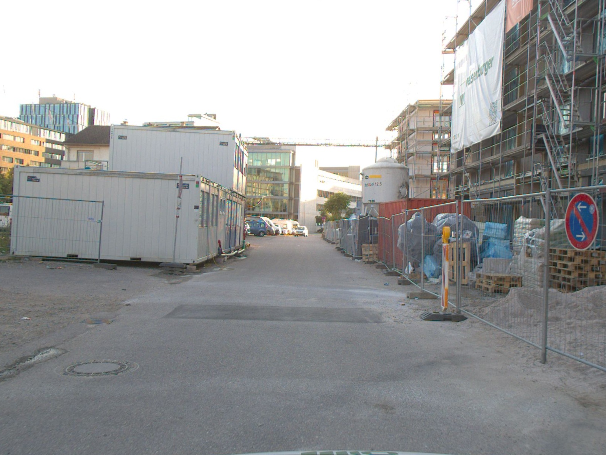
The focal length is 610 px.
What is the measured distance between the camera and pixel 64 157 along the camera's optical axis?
77506 millimetres

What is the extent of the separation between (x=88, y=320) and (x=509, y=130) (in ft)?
83.1

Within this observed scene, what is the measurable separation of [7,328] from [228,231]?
20361mm

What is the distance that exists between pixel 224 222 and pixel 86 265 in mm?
8164

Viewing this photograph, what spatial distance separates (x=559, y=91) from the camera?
65.1 feet

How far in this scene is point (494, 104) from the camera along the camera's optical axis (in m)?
29.0

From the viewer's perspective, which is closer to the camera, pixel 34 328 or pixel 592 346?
pixel 592 346

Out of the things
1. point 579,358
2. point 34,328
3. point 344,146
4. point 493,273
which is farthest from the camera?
point 344,146

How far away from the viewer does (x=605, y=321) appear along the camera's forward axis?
981 centimetres

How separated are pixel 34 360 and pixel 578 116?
1820cm

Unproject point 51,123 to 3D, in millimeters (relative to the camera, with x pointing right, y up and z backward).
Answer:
(-9884, 3907, -24279)

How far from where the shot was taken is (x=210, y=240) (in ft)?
74.4

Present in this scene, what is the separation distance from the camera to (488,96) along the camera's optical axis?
29842 millimetres

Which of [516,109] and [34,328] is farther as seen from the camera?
[516,109]

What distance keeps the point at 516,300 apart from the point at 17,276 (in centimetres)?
1163

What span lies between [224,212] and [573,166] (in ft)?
46.7

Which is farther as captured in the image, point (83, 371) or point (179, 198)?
point (179, 198)

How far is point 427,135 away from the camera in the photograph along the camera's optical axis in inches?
2175

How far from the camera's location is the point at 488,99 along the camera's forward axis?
29905 mm

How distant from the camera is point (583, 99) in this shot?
21919 millimetres

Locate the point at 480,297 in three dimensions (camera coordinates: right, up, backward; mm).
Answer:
(4169, -1570, -14294)

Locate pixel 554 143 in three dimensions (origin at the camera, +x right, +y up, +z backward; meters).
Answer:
(9.69, 3.08, -23.32)

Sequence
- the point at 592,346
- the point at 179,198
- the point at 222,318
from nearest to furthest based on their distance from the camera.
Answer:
the point at 592,346
the point at 222,318
the point at 179,198
